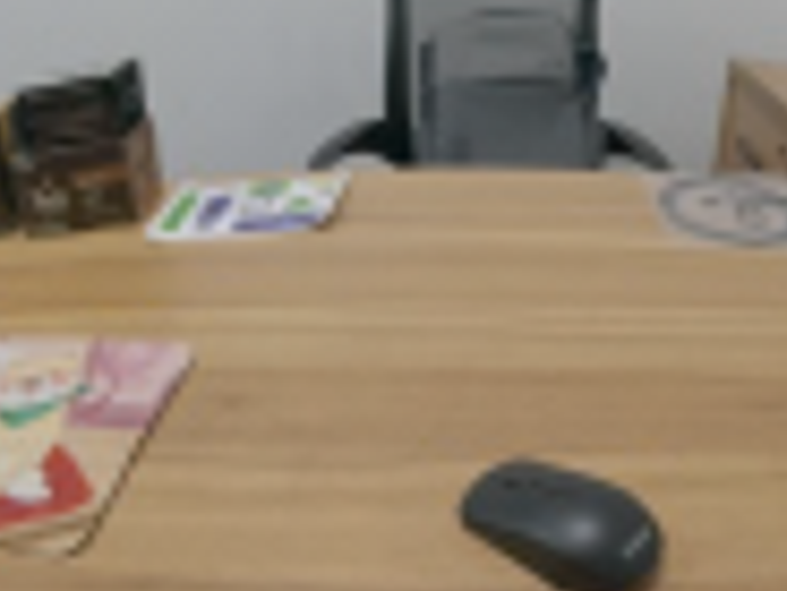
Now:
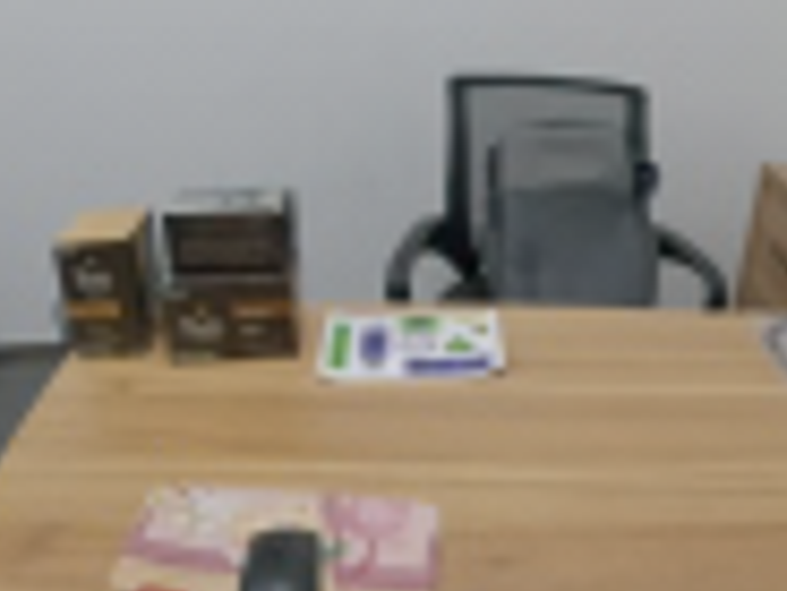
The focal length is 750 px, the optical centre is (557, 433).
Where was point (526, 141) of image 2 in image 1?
[459, 34]
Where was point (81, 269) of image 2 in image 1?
out of view
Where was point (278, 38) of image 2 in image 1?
out of view
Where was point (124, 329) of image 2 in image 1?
out of view
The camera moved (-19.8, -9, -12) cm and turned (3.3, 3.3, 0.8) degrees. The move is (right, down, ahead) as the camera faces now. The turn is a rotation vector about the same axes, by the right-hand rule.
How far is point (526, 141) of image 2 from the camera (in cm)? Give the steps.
Match in image 1: (459, 34)
Lens distortion: too large to triangulate
Estimated depth: about 137.9 cm
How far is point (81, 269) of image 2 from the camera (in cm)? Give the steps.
Match in image 1: out of view, so can't triangulate
Estimated depth: about 66.6 cm
